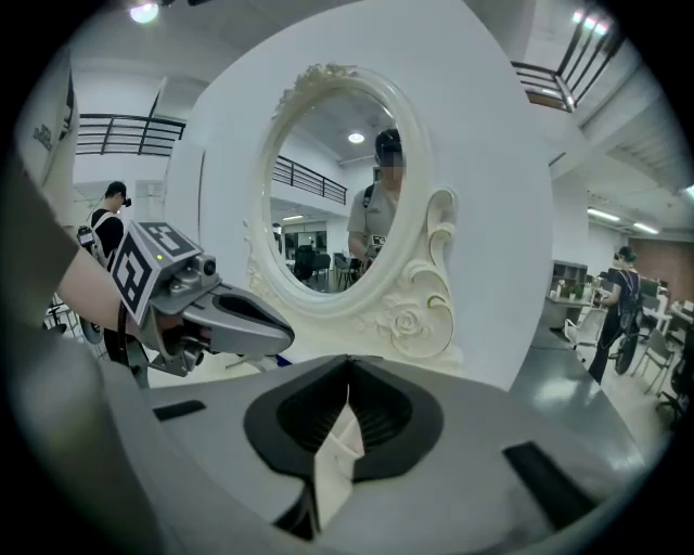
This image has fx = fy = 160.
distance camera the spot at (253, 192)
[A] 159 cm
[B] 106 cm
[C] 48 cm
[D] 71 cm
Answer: [C] 48 cm
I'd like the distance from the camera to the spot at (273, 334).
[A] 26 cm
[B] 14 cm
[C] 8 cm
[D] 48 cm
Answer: [B] 14 cm
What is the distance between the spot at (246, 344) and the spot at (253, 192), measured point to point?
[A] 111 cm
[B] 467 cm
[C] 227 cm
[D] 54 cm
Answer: [D] 54 cm
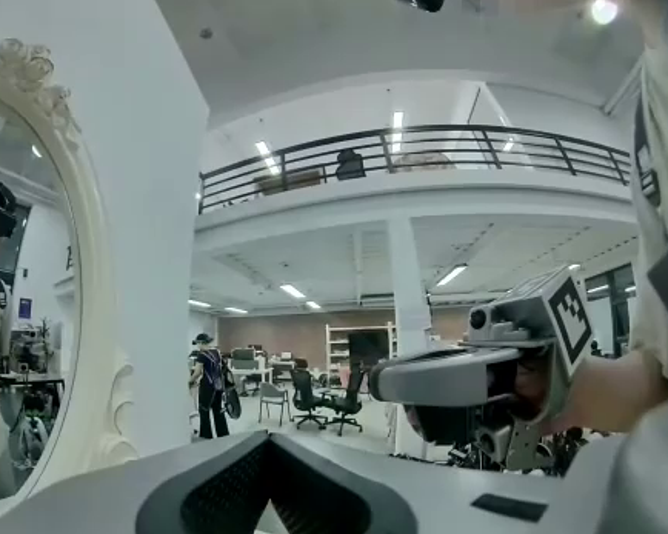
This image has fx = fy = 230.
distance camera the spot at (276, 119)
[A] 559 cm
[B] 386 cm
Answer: [B] 386 cm
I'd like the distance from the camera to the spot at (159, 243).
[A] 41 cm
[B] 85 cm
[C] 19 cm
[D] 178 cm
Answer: [A] 41 cm
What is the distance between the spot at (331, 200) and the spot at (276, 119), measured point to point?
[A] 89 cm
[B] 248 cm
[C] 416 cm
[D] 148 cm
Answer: [B] 248 cm
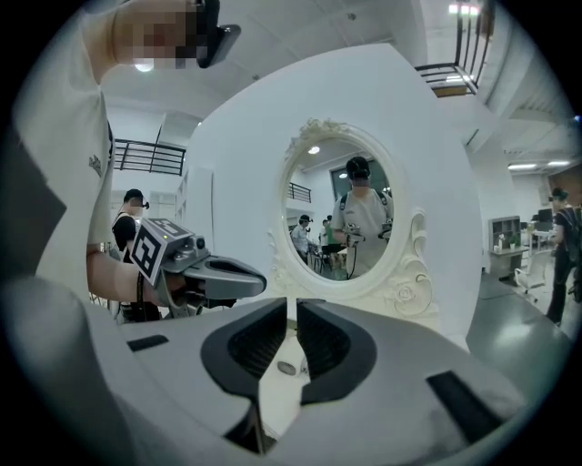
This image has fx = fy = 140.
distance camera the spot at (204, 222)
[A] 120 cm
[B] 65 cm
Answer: [A] 120 cm
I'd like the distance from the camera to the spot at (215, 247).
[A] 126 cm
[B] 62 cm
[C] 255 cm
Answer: [A] 126 cm
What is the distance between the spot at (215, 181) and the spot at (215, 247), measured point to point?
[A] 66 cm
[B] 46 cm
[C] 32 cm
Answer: [A] 66 cm
